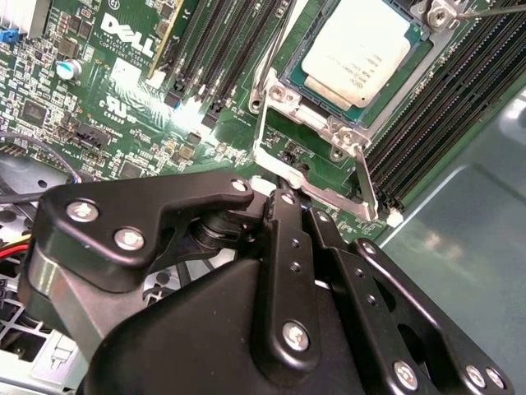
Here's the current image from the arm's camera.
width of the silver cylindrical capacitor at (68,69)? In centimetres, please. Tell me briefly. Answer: 1.2 cm or so.
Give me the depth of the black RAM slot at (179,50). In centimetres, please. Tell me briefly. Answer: Its depth is about 15.8 cm.
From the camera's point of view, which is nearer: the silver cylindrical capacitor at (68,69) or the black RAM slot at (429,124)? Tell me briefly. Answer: That would be the silver cylindrical capacitor.
